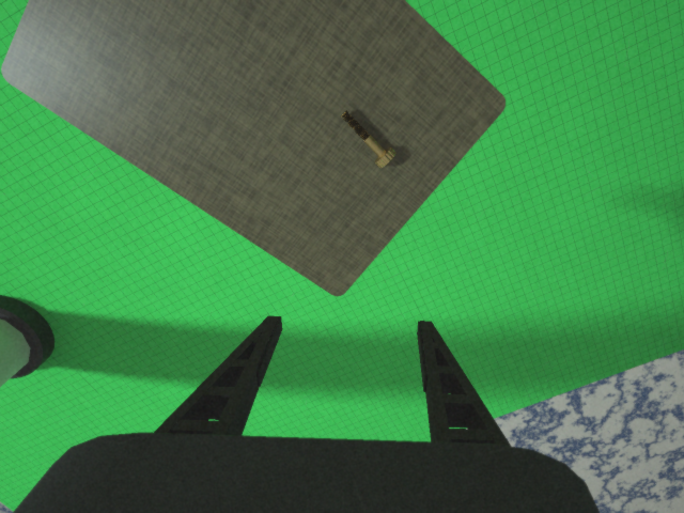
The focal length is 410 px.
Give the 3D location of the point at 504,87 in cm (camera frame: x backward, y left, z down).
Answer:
(-33.3, -13.6, -14.2)

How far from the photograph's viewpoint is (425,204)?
0.378 m

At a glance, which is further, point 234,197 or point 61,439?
point 61,439

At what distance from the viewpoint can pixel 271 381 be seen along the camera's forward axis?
1.545 feet

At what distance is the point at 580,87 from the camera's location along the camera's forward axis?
33.0cm

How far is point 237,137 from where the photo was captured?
0.361m

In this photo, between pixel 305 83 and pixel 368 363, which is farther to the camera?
pixel 368 363

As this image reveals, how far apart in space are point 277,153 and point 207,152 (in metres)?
0.059

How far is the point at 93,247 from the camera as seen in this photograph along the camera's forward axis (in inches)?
16.17

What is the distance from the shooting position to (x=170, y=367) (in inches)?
18.39

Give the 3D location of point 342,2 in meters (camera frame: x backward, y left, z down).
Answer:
(-0.315, -0.001, -0.194)

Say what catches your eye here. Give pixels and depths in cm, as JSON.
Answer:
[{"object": "bolt", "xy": [370, 141], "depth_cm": 34.4}]

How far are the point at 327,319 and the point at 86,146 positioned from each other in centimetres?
26.4

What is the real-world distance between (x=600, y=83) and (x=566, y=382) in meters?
0.322

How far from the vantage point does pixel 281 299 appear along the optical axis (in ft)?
1.400

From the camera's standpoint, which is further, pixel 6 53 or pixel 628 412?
pixel 628 412

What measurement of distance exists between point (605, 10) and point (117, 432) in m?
0.649

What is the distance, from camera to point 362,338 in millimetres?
443
